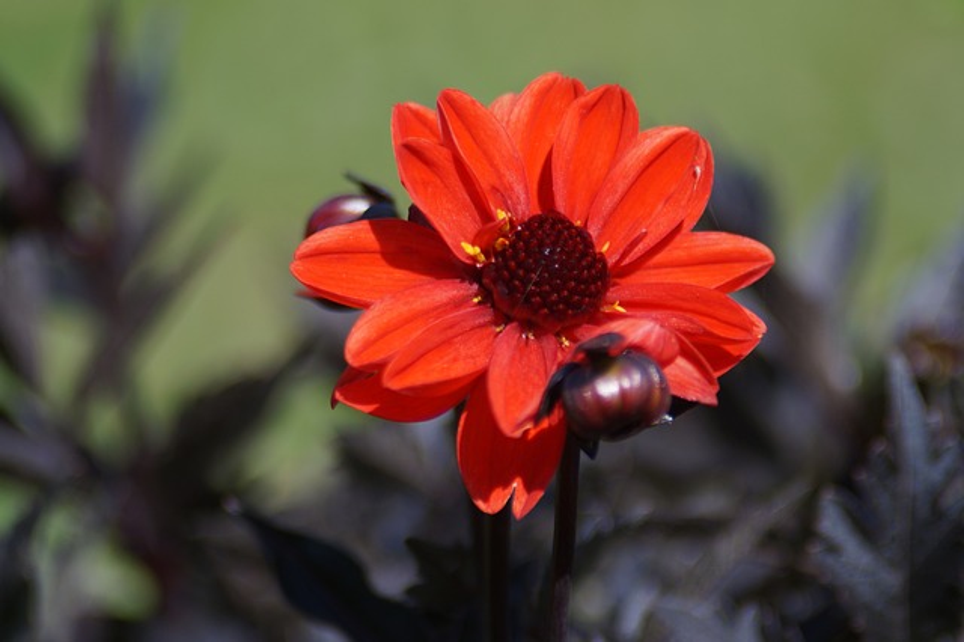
- need distance point x=628, y=264 to the flower disc florets seen at x=547, y=273
Roughly is fine.
- ~0.02m
- How far would I have to move to get from the dark flower bud seen at x=613, y=397 to the red petal seen at x=371, y=261 in a straight line? Roughly is fine.
- About 0.06m.
- The dark flower bud seen at x=613, y=397: less than 0.69m from camera? Write 1 for yes and 0 for no.
- 1
- depth from camera for the red flower
Roughly is fine.
- Estimated at 0.32m.
- What's the camera depth reading for the red petal seen at x=371, y=261? Roughly is fine.
- I'd estimate 0.32m.
- Point x=556, y=225 to the red flower seen at x=532, y=269, how far? Roughly is fine.
- ~0.01m
- At what distance from the camera does the flower disc florets appear? Roughly is fine.
- That's 0.32m.
- Find the distance between point x=921, y=478 and point x=661, y=250. Roughly is fine.
- approx 0.08m
